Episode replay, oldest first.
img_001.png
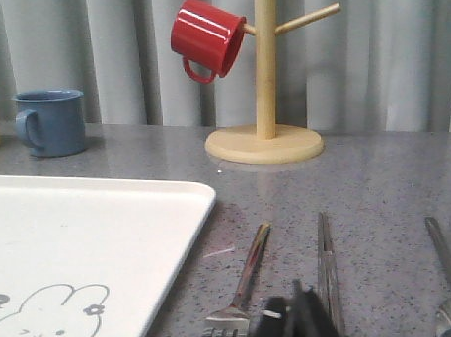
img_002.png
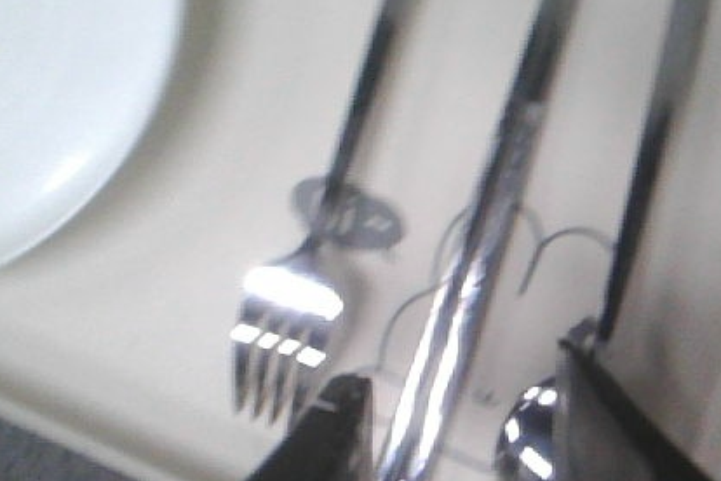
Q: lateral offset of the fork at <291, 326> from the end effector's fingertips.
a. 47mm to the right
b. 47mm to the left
b. 47mm to the left
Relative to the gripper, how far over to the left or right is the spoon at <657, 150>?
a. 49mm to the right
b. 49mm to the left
a. 49mm to the right
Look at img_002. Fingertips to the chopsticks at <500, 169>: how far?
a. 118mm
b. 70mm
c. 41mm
a. 118mm
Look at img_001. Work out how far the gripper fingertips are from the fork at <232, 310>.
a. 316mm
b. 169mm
b. 169mm
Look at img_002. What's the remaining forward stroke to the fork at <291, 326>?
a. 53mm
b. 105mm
b. 105mm
